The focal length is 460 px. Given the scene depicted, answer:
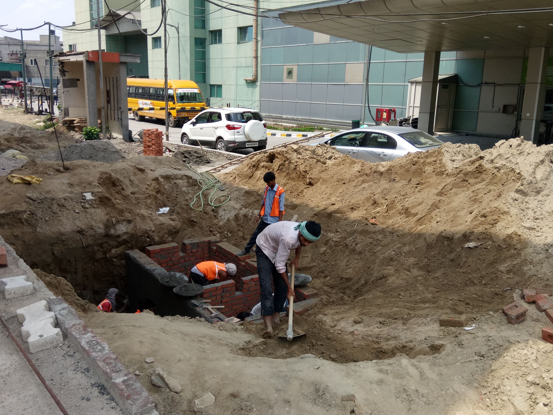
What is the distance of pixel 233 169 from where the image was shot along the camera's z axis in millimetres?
12797

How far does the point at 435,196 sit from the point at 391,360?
4.86 metres

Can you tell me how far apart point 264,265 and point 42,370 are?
9.29ft

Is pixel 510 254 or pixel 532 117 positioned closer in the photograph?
pixel 510 254

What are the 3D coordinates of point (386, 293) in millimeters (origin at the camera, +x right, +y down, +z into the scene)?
(1535, 1197, 6520)

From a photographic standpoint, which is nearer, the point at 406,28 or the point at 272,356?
the point at 272,356

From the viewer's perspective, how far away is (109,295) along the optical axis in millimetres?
8366

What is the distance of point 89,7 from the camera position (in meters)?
46.1

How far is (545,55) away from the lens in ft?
54.3

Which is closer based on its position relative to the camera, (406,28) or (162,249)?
(162,249)

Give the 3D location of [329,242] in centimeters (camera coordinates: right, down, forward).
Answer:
(100, 66, 874)

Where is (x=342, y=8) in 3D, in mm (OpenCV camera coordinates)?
(1875, -5697, 13197)

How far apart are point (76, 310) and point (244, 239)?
455cm

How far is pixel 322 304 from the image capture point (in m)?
7.00

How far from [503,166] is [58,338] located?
725cm

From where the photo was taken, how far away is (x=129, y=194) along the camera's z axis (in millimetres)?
10426

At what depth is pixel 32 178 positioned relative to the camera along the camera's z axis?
9.52m

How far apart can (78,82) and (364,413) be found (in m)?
22.5

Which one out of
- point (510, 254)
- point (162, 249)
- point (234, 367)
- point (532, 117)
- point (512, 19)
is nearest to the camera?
point (234, 367)

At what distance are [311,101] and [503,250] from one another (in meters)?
22.9

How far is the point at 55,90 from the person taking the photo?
4722 centimetres

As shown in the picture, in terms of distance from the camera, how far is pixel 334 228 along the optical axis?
9.09 m

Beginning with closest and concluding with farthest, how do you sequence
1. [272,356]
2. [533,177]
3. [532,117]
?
1. [272,356]
2. [533,177]
3. [532,117]
